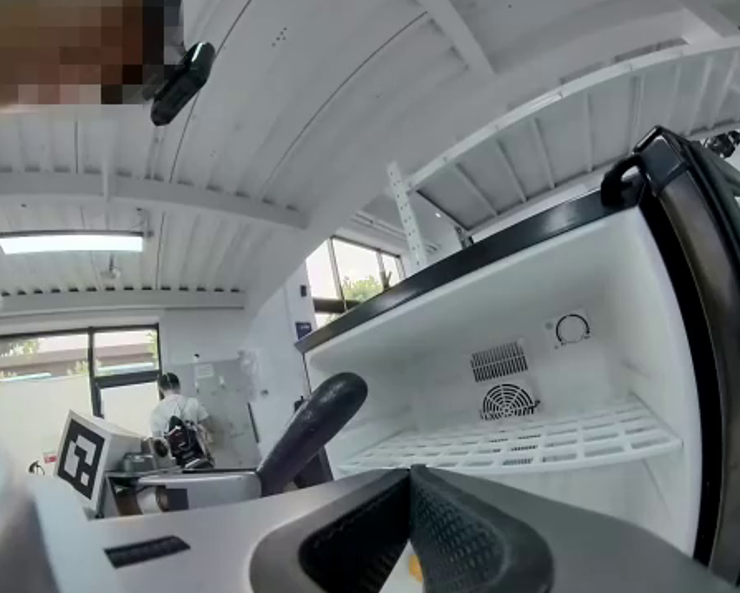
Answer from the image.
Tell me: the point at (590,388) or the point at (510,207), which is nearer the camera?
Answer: the point at (590,388)
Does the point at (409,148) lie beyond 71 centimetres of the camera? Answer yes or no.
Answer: yes
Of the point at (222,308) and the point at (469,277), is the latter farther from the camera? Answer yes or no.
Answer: no
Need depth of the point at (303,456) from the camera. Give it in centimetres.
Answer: 18.7 centimetres
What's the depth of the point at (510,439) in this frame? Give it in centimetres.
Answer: 20.0 centimetres
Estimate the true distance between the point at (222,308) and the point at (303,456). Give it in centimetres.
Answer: 369.8 centimetres
